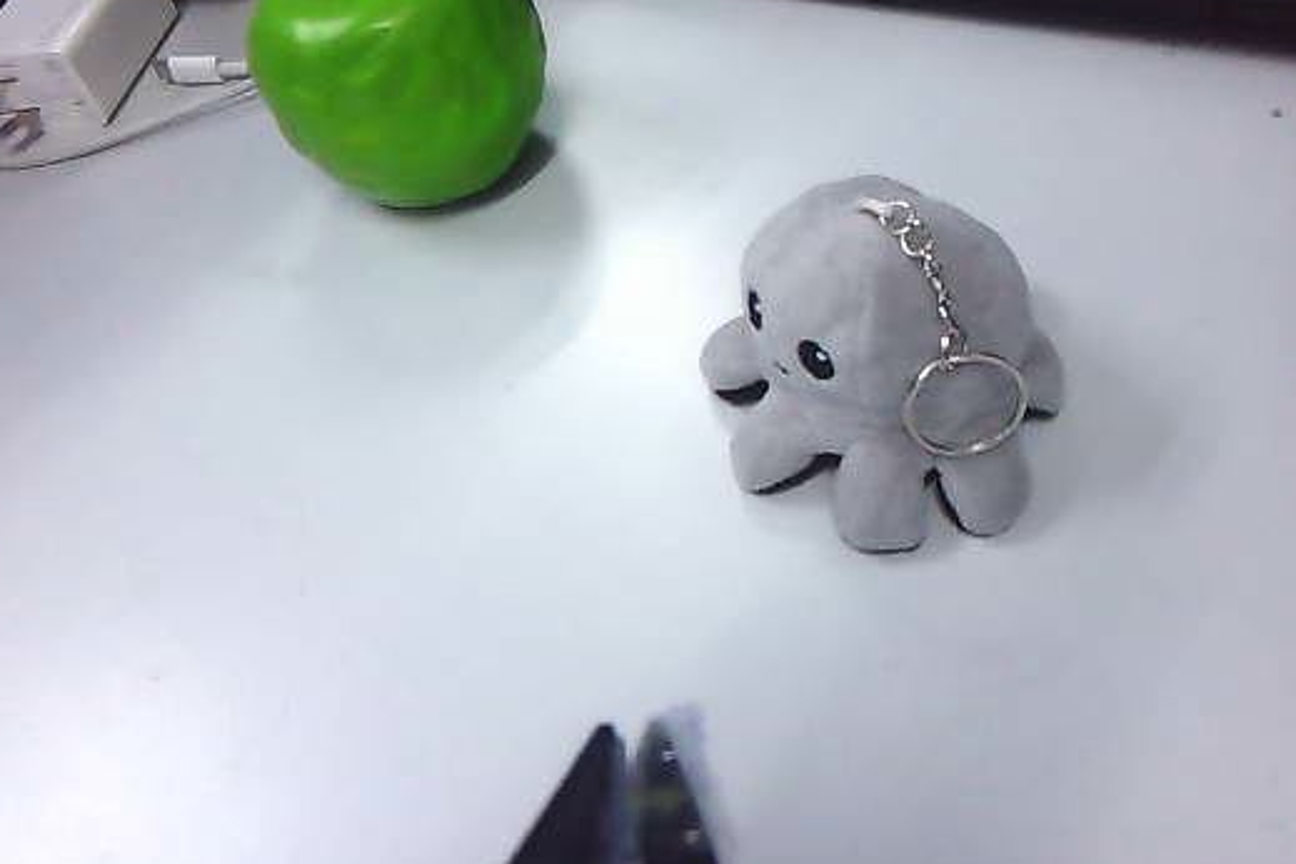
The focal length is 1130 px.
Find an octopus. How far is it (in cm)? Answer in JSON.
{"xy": [877, 358], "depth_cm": 22.5}
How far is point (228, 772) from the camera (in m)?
0.23
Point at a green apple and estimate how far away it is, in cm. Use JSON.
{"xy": [400, 61], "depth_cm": 29.9}
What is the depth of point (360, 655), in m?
0.24
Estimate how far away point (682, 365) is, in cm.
28.8
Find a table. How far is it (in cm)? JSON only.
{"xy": [298, 523], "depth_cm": 27.2}
